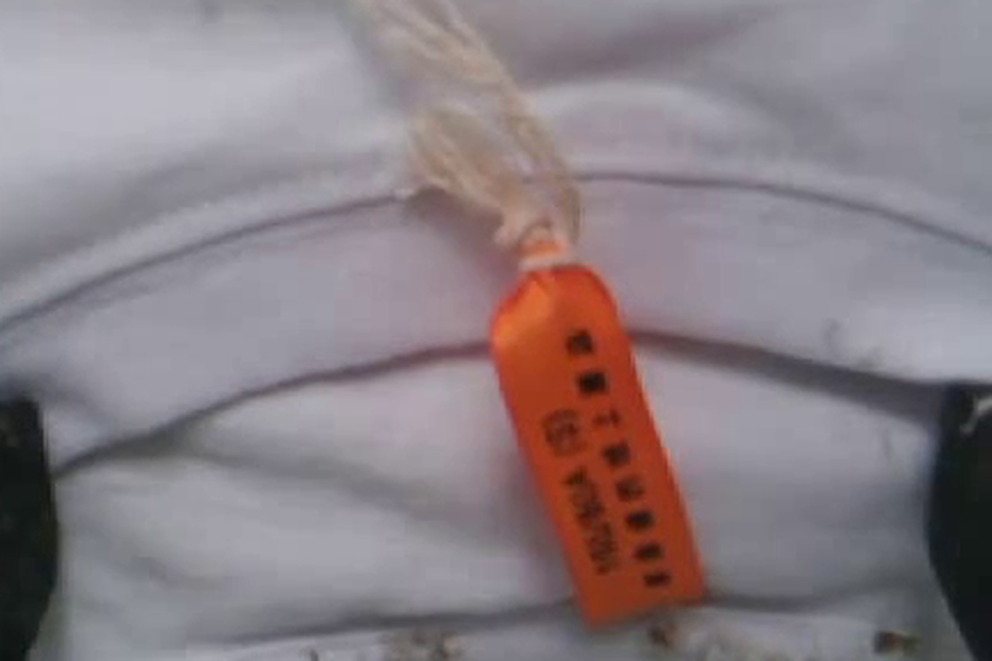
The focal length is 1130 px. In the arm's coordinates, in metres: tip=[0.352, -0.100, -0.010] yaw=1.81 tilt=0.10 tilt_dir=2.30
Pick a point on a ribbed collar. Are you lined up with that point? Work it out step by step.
Ribbed collar: pixel (205, 295)
Spot straight below the gripper: (487, 447)
Offset right in the picture ≈ -0.029 m
Offset up in the picture ≈ 0.019 m
Picture right, in the arm's axes = (cos(yaw), sin(yaw)) = (cos(1.81), sin(1.81)) = (-0.237, 0.972)
Picture up, in the arm's axes = (-sin(yaw), cos(yaw)) = (-0.972, -0.237)
Move = offset right * picture right + offset up * picture up = -0.029 * (-0.237, 0.972) + 0.019 * (-0.972, -0.237) = (-0.012, -0.033) m
Goal = tip + move = (0.352, -0.100) + (-0.012, -0.033) = (0.340, -0.133) m
Length of the move = sqrt((-0.012)^2 + (-0.033)^2) = 0.035 m
Lined up (within 0.02 m)? 0.035 >= 0.02, so no
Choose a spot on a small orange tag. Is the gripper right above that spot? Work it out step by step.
Small orange tag: pixel (599, 443)
Spot straight below the gripper: (487, 447)
Offset right in the picture ≈ 0.010 m
Offset up in the picture ≈ 0.007 m
Picture right, in the arm's axes = (cos(yaw), sin(yaw)) = (cos(1.81), sin(1.81)) = (-0.237, 0.972)
Picture up, in the arm's axes = (-sin(yaw), cos(yaw)) = (-0.972, -0.237)
Move = offset right * picture right + offset up * picture up = 0.010 * (-0.237, 0.972) + 0.007 * (-0.972, -0.237) = (-0.009, 0.008) m
Goal = tip + move = (0.352, -0.100) + (-0.009, 0.008) = (0.343, -0.092) m
Length of the move = sqrt((-0.009)^2 + 0.008^2) = 0.012 m
Lined up (within 0.02 m)? 0.012 < 0.02, so yes
